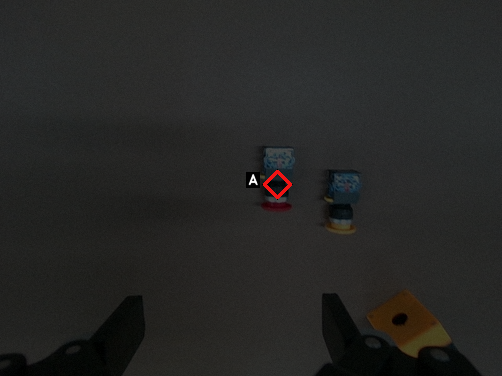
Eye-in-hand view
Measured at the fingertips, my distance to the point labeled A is 207 mm.
